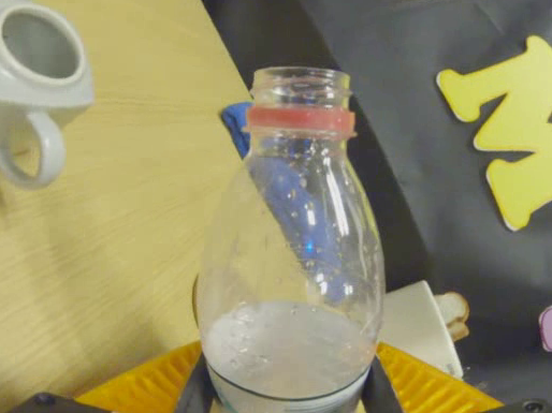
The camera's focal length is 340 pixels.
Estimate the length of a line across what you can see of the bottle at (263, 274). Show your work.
Real size ≈ 5.7 cm
Endpoints: (200, 274), (382, 274)
Size in pixels = 382 - 200 = 182 px
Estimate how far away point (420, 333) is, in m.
0.410
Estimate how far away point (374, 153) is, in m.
0.586
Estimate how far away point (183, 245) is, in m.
0.286
